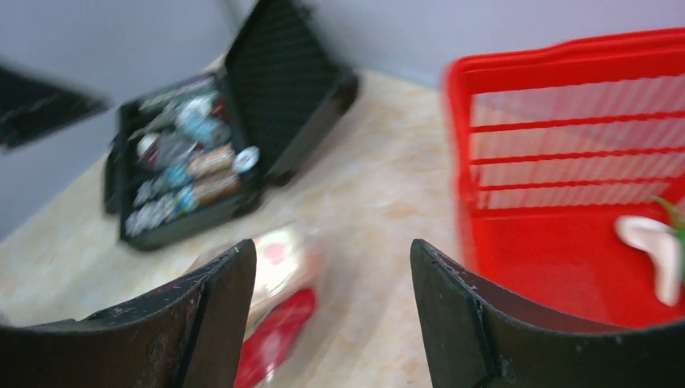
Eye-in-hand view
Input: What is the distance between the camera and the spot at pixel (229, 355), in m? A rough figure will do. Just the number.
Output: 0.11
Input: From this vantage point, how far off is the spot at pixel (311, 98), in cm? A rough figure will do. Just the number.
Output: 49
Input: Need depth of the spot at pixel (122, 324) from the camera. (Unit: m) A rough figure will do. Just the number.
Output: 0.06
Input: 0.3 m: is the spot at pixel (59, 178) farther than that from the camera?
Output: yes
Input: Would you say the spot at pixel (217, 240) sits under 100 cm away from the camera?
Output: yes
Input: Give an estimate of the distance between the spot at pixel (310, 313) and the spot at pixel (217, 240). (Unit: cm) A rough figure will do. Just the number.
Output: 23
